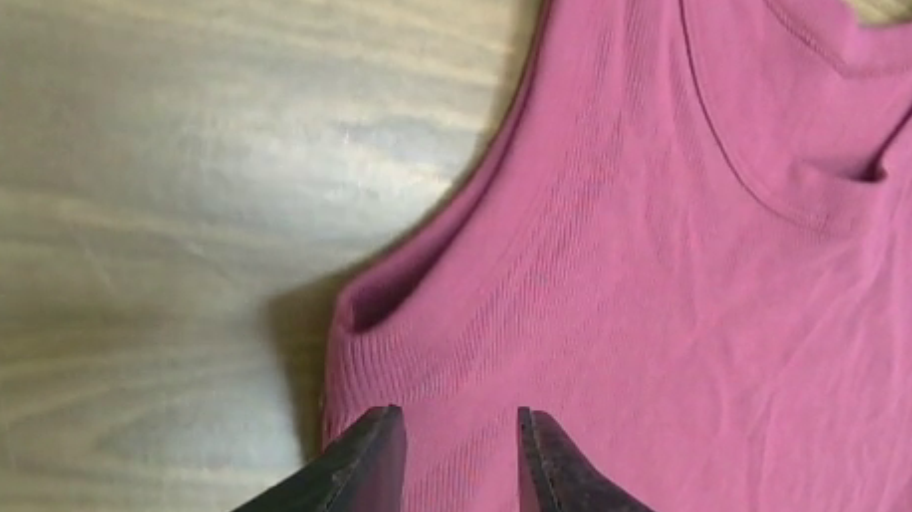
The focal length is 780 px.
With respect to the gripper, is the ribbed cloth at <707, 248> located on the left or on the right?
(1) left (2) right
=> (2)
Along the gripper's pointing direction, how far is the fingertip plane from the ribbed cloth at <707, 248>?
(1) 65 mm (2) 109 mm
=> (2)
